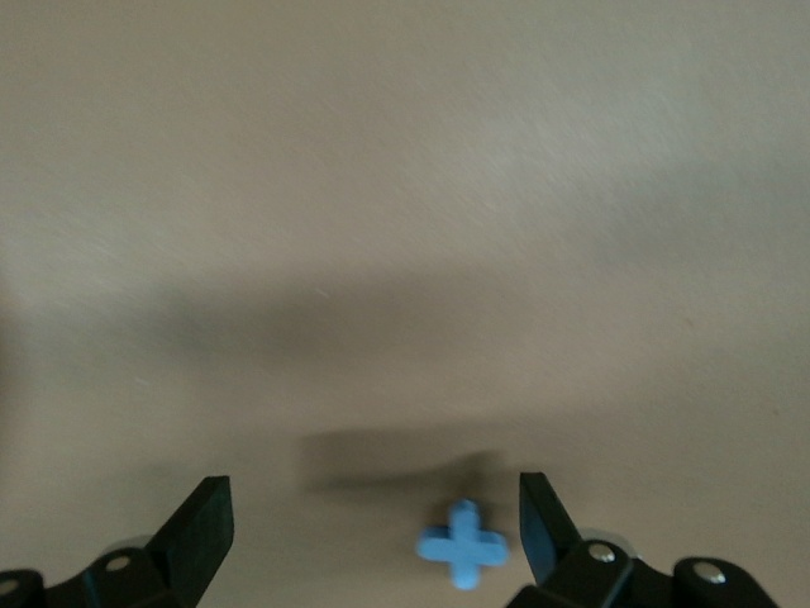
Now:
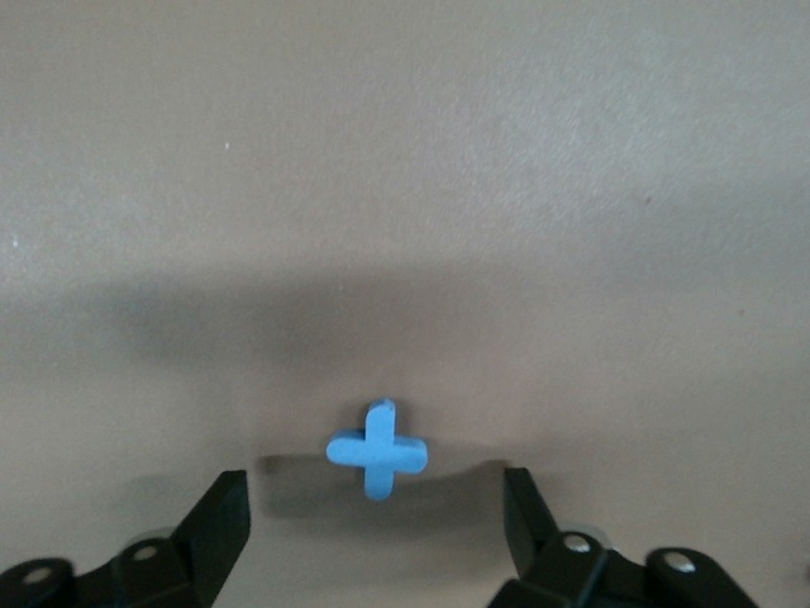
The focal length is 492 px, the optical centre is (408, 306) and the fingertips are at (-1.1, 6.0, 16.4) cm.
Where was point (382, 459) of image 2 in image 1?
[466, 555]
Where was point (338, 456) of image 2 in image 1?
[426, 553]
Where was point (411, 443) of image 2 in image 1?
[492, 539]
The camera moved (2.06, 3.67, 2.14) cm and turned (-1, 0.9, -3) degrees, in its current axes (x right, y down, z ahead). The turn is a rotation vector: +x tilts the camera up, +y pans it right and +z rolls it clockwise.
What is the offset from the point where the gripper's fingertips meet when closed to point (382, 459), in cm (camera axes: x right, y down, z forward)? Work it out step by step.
Same point in image 1: (466, 555)
Lens distortion: small
With the camera's turn undone = (466, 555) rotated by (1, -0.9, 3) degrees = (445, 546)
Shift in y = 546 - 459 = 87 px
Pixels from centre = 546 - 306 = 240 px
Depth = (focal length × move down - pixels from centre × move ahead) / shift = (492 × 3.67 - 240 × 2.14) / 87 = (1805.64 - 513.6) / 87 = 1292.04 / 87 = 14.9 cm
Right of the camera = (x - centre x) × depth / focal length = (382 - 408) × 14.9 / 492 = -0.8 cm
Down from the camera = (y - centre y) × depth / focal length = (459 - 306) × 14.9 / 492 = 4.6 cm
Offset = (right, down, depth) - fingertips = (-0.8, 4.6, 14.9) - (-1.1, 6.0, 16.4) = (0.3, -1.4, -1.5) cm
Between the fingers? maybe
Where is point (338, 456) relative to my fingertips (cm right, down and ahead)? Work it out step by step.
Same point in image 1: (426, 553)
Lens distortion: small
With the camera's turn undone = (426, 553) rotated by (1, -0.9, 3) degrees = (406, 543)
Shift in y = 543 - 456 = 87 px
Pixels from centre = 543 - 306 = 237 px
Depth = (focal length × move down - pixels from centre × move ahead) / shift = (492 × 3.67 - 237 × 2.14) / 87 = (1805.64 - 507.18) / 87 = 1298.46 / 87 = 14.9 cm
Right of the camera = (x - centre x) × depth / focal length = (338 - 408) × 14.9 / 492 = -2.1 cm
Down from the camera = (y - centre y) × depth / focal length = (456 - 306) × 14.9 / 492 = 4.5 cm
Offset = (right, down, depth) - fingertips = (-2.1, 4.5, 14.9) - (-1.1, 6.0, 16.4) = (-1.0, -1.5, -1.5) cm
Between the fingers? maybe
